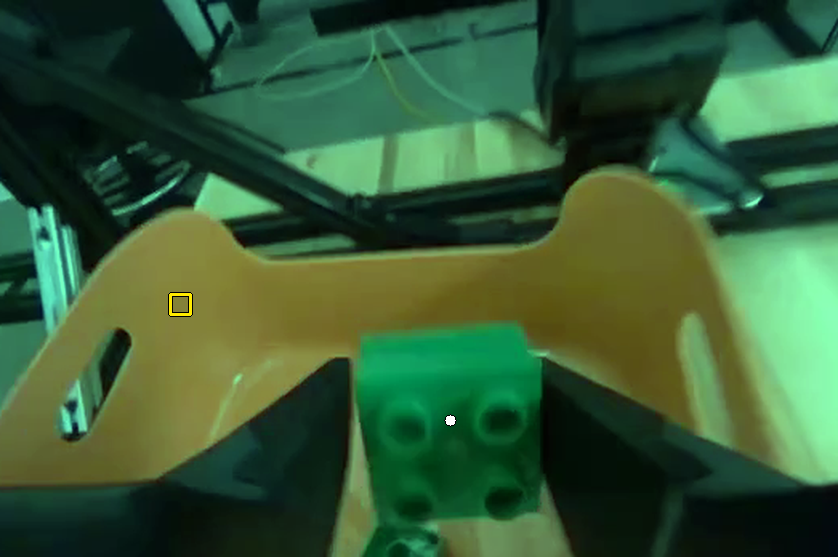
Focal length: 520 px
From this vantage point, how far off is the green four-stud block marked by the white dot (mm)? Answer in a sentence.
From the viewpoint of this photo, the green four-stud block marked by the white dot is 92 mm away.
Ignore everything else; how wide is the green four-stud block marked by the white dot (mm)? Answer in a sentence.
The estimated width of the green four-stud block marked by the white dot is 31 mm.
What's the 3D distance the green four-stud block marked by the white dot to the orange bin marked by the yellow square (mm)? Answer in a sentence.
Between the green four-stud block marked by the white dot and the orange bin marked by the yellow square, the distance is 235 mm.
